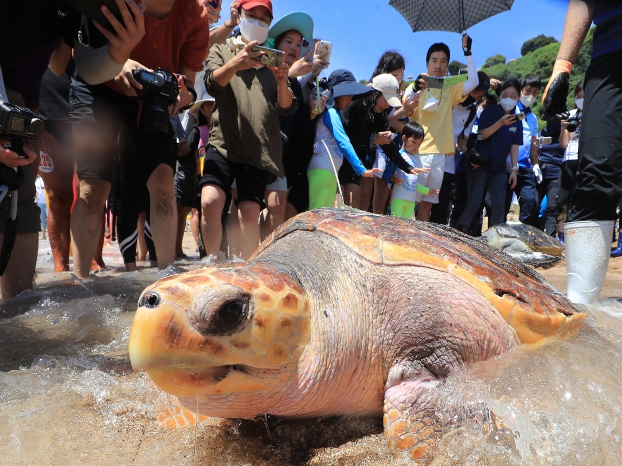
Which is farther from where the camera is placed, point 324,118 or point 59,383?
point 324,118

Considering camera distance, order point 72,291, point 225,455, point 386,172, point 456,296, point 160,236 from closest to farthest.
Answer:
point 225,455 < point 456,296 < point 72,291 < point 160,236 < point 386,172

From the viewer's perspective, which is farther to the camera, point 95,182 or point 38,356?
point 95,182

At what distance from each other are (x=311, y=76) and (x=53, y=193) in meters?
2.09

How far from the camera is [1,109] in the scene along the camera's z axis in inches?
47.8

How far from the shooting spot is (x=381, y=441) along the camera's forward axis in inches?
38.7

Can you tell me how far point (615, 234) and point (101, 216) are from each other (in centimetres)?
787

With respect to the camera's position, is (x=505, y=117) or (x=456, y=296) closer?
(x=456, y=296)

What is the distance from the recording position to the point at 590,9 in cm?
180

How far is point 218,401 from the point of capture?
33.9 inches

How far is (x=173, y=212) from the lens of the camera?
2607mm

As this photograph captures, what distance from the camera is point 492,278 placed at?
1.22 m

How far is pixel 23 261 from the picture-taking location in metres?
1.97

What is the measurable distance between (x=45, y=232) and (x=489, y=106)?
8286mm

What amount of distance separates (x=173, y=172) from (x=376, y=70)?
2.77 m

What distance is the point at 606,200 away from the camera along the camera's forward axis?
173 cm

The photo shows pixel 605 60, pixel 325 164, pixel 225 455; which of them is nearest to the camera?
pixel 225 455

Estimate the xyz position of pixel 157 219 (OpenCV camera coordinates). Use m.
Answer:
(-0.91, -0.08, 2.60)

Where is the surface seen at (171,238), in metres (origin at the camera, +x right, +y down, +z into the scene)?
(-0.84, 0.03, 2.66)

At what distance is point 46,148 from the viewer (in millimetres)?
2834

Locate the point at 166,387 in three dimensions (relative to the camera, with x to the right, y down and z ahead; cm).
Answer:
(-26, 28, 80)

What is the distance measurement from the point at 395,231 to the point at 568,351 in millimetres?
552

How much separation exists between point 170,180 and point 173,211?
18 cm
